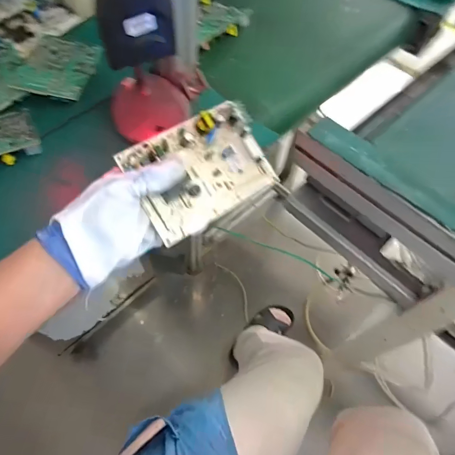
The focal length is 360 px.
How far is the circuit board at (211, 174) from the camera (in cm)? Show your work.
Edge pixels: (141, 205), (260, 147)
Actual size ~ 12.9 cm
Size in the image = sqrt((260 - 141)**2 + (205 - 147)**2) = 132 px
Depth = focal length * actual size / size in the image = 360 * 12.9 / 132 = 35.2 cm
